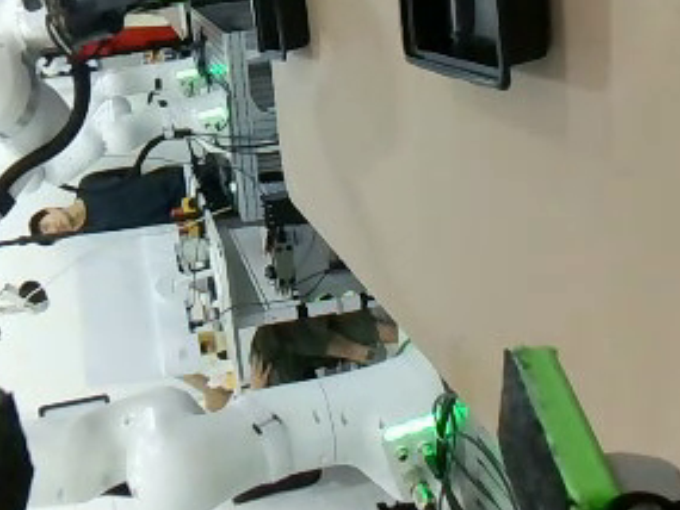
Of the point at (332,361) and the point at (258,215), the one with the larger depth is the point at (332,361).
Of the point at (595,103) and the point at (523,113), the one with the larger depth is the point at (523,113).
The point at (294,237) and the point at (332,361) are 0.6 metres apart.
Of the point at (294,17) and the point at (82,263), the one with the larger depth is the point at (82,263).
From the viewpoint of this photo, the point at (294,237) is 3.5 metres away.
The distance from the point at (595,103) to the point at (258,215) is 2.4 metres.
